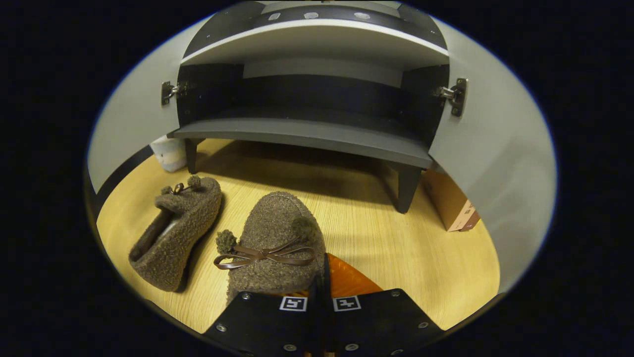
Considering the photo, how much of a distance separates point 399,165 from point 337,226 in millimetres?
142

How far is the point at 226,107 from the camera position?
0.37 meters

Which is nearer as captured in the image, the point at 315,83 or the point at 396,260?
the point at 396,260

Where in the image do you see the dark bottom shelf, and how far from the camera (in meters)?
[307, 137], 0.176 meters

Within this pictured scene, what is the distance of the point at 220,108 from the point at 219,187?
0.31m

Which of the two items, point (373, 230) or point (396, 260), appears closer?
point (396, 260)

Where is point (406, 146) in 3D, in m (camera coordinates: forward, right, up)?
(0.190, 0.123, 0.057)

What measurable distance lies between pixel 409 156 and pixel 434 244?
7.02 inches

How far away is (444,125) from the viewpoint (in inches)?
5.60

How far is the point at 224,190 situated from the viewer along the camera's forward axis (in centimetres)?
26.0

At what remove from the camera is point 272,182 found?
293 millimetres

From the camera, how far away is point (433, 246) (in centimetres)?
19.1

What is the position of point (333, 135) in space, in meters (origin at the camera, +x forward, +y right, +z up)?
(0.187, 0.019, 0.066)

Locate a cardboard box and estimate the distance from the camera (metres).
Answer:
(450, 206), 0.216 metres

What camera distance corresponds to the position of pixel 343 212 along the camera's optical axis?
9.74 inches

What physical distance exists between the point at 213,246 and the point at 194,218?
5.2 centimetres

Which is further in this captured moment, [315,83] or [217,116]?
[315,83]

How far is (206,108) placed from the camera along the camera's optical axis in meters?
0.29

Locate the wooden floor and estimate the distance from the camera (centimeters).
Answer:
(396,248), 19.4 centimeters

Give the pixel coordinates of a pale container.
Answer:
[168,151]

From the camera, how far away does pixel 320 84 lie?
13.97 inches
